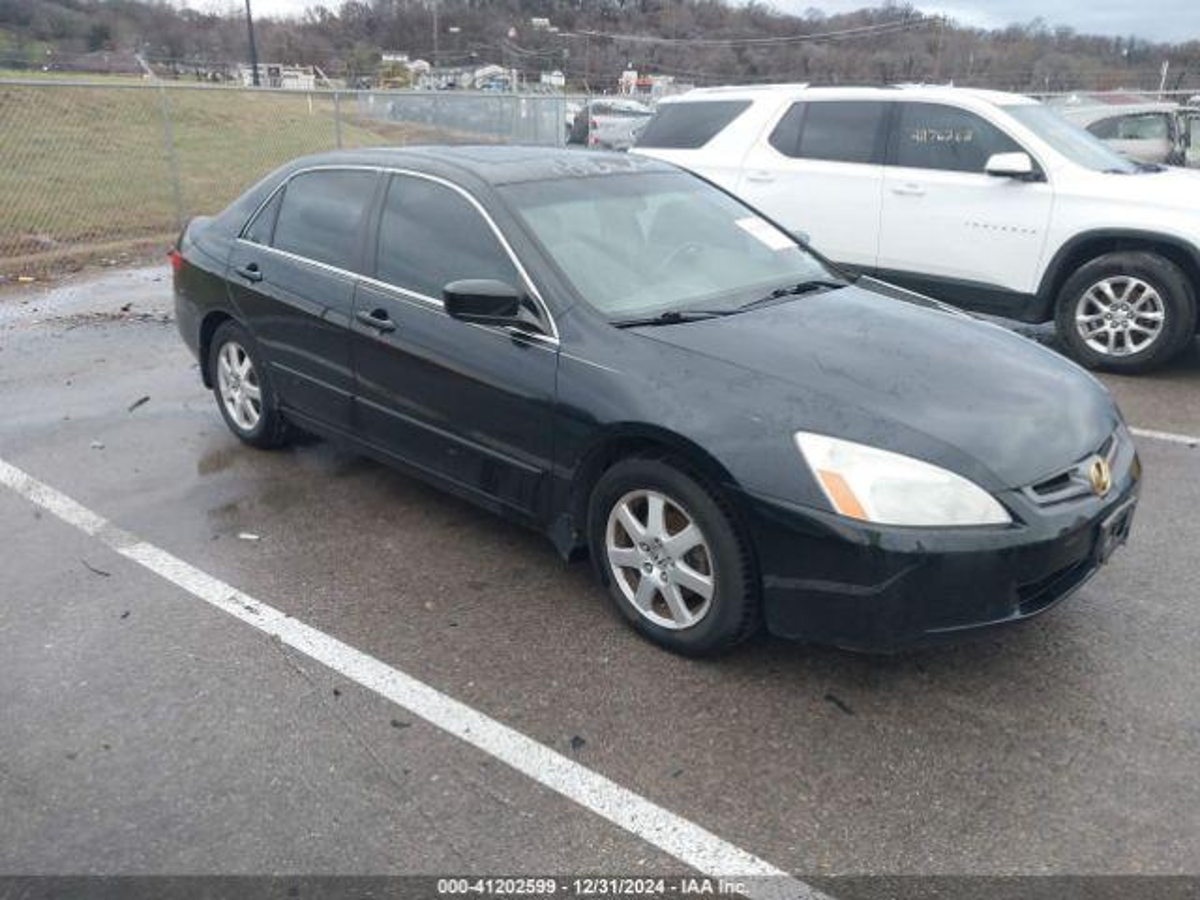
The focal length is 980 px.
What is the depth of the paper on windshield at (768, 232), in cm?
453.1
